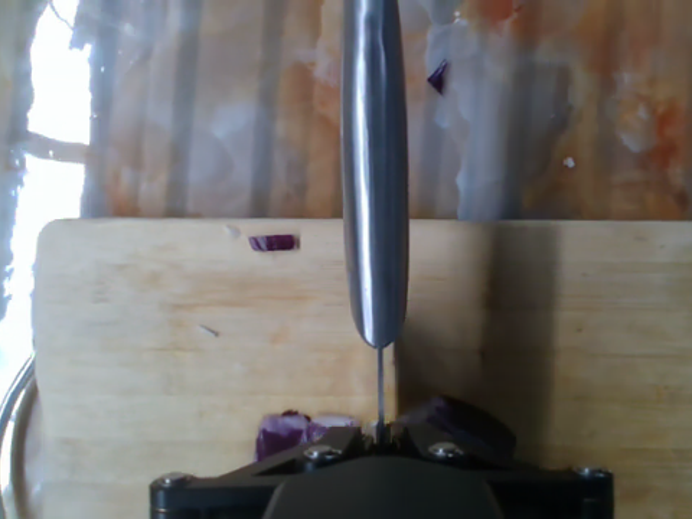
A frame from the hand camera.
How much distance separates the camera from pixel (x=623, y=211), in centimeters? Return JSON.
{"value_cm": 29.2}

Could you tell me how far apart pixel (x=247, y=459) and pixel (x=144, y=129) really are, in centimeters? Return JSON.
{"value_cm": 16.2}

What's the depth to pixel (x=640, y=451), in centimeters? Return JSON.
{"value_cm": 27.3}

